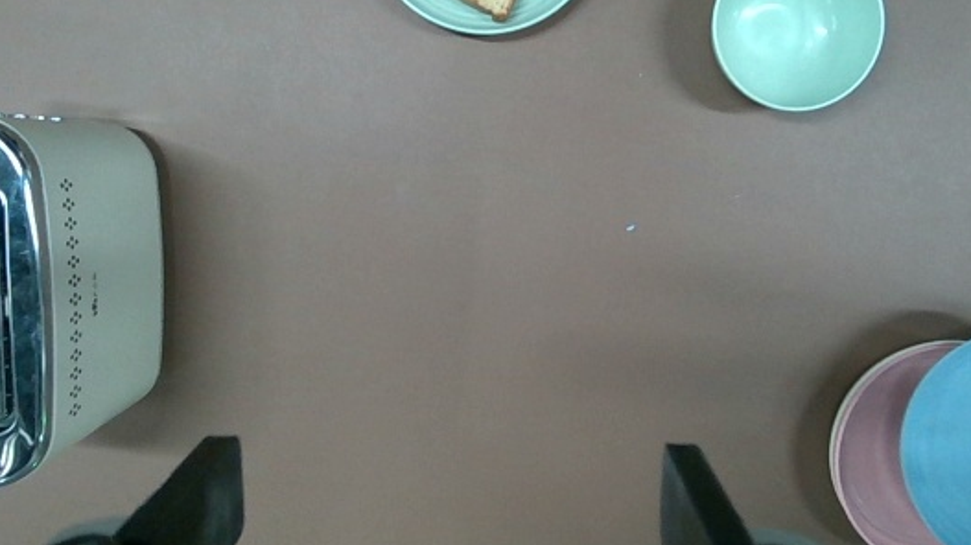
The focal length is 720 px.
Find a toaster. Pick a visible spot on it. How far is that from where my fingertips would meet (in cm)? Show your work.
Where the fingertips would meet: pixel (452, 482), depth ≈ 16.4 cm
Toaster: pixel (32, 212), depth ≈ 45.7 cm
Forward = object depth - fingertip depth = 45.7 - 16.4 = 29.3 cm
Right of the fingertips ≈ -29.0 cm
Down from the fingertips ≈ -6.2 cm
Distance = √(forward² + right² + down²) = √(29.3² + (-29.0)² + (-6.2)²) = 41.7 cm
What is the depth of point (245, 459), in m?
0.647
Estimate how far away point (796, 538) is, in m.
0.640
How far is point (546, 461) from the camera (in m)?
0.641
